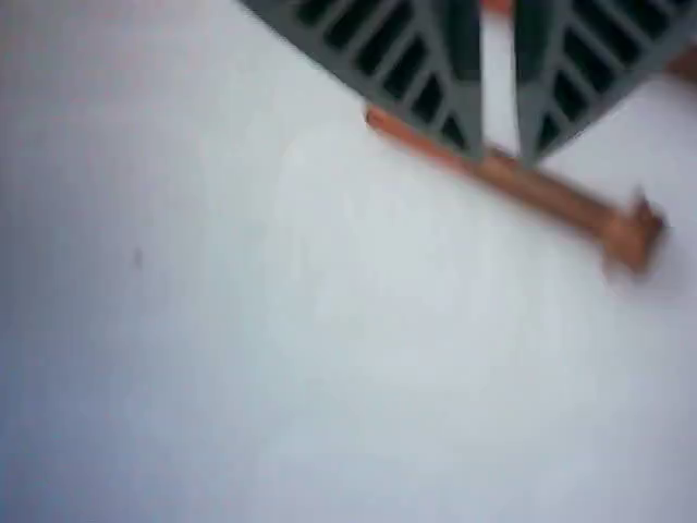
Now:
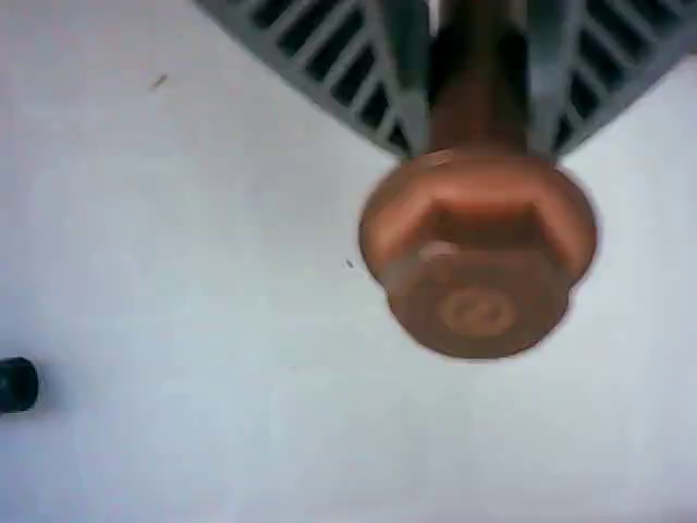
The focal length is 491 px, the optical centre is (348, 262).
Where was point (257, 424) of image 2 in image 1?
[274, 397]
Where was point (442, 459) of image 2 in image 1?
[484, 473]
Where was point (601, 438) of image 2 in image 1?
[673, 481]
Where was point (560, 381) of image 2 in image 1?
[644, 410]
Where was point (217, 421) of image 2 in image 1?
[227, 386]
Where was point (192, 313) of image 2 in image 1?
[209, 252]
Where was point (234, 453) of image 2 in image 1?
[243, 426]
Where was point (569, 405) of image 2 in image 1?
[647, 439]
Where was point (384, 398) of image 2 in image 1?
[429, 394]
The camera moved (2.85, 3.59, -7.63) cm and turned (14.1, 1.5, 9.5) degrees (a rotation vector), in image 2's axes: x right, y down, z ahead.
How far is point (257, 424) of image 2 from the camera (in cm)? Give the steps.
Same point in image 1: (274, 397)
Lens distortion: small
With the camera's turn undone = (274, 397) rotated by (-14.1, -1.5, -9.5) degrees = (289, 553)
Parallax in y = 553 - 424 = 129 px
Pixels from centre = 553 - 262 = 291 px
Depth = (focal length * move down - pixels from centre * move ahead) / parallax = (491 * 3.59 - 291 * (-7.63)) / 129 = (1762.69 - (-2220.33)) / 129 = 3983.02 / 129 = 30.9 cm
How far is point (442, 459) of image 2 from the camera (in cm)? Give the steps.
Same point in image 1: (484, 473)
Lens distortion: small
With the camera's turn undone = (484, 473) rotated by (-14.1, -1.5, -9.5) degrees = (537, 603)
Parallax in y = 603 - 459 = 144 px
Pixels from centre = 603 - 262 = 341 px
Depth = (focal length * move down - pixels from centre * move ahead) / parallax = (491 * 3.59 - 341 * (-7.63)) / 144 = (1762.69 - (-2601.83)) / 144 = 4364.52 / 144 = 30.3 cm
